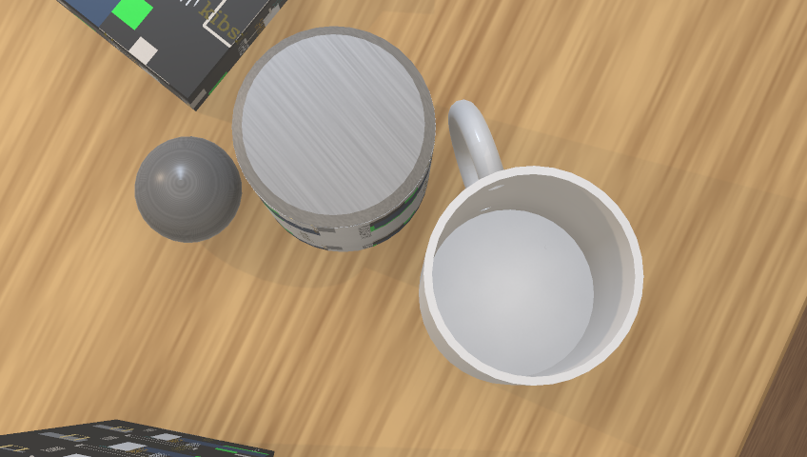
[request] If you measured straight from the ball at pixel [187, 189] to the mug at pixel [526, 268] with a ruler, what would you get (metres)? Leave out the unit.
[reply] 0.148
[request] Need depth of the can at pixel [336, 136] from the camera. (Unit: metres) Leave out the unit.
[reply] 0.535
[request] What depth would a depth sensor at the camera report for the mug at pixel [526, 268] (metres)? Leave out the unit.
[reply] 0.637
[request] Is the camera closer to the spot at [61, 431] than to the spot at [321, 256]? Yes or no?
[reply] Yes
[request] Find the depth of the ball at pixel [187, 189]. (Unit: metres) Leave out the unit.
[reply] 0.599
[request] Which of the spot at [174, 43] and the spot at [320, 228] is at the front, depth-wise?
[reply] spot at [320, 228]
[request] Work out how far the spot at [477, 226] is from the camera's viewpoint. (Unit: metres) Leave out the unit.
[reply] 0.639
